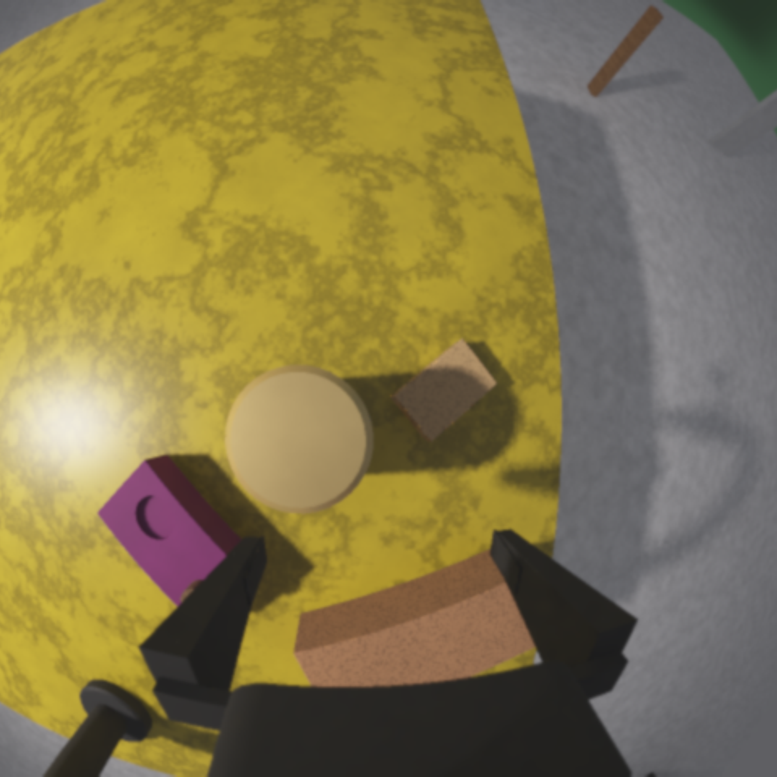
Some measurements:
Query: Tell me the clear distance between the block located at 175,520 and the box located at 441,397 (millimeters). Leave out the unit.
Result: 165
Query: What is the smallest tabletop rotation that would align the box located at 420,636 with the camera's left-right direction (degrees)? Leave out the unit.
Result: 18
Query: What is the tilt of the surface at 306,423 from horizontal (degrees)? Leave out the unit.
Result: 0
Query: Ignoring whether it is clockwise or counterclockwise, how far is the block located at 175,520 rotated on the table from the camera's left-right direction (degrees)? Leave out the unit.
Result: 47
